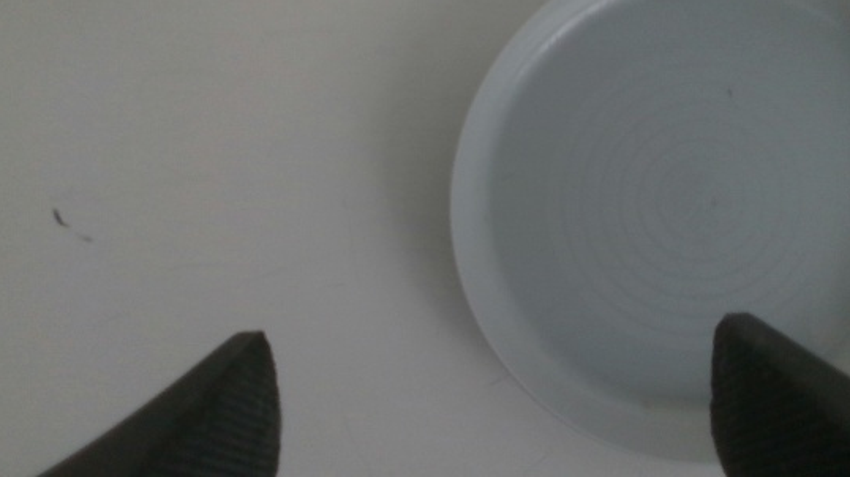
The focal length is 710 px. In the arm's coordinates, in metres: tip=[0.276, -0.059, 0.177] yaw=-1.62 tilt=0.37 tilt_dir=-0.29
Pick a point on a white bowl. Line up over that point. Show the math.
White bowl: at (714, 169)
Where the gripper would land: (454, 279)
Error right in the picture ≈ 0.097 m
Error up in the picture ≈ 0.037 m
Picture right, in the arm's axes = (cos(yaw), sin(yaw)) = (cos(-1.62), sin(-1.62)) = (-0.049, -0.999)
Picture up, in the arm's axes = (-sin(yaw), cos(yaw)) = (0.999, -0.049)
Move = error right × picture right + error up × picture up = 0.097 × (-0.049, -0.999) + 0.037 × (0.999, -0.049) = (0.032, -0.099) m
New position = tip + move = (0.276, -0.059) + (0.032, -0.099) = (0.308, -0.158) m
Length of the move = √(0.032² + (-0.099)²) = 0.104 m
Lined up to begin with (within 0.02 m)? 0.104 ≥ 0.02, so no
